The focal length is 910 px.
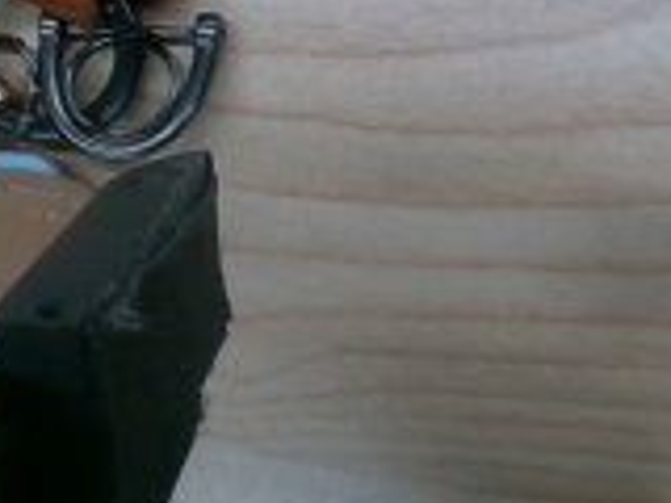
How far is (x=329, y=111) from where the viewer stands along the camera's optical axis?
0.13 meters

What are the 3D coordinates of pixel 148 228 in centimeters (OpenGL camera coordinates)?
(-1.7, 0.2, -8.4)

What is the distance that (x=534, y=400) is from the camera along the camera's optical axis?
13.2cm

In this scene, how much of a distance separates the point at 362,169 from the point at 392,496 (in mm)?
48

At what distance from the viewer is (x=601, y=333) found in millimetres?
130

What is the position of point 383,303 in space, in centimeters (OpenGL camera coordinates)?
(0.7, -0.7, -13.3)

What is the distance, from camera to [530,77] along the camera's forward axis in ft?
0.41

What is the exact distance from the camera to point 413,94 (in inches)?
5.03

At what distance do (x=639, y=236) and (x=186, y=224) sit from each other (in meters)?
0.07

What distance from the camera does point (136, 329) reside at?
0.250ft

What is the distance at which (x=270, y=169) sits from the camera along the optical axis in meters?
0.13

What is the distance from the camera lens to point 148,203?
0.293 feet

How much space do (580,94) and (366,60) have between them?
1.21 inches

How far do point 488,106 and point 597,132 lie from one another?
1.6 cm

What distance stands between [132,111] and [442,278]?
0.166ft

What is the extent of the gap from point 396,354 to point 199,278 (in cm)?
5.0

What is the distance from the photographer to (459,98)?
12.7cm

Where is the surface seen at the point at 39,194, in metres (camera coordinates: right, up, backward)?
(-0.041, 0.008, -0.131)
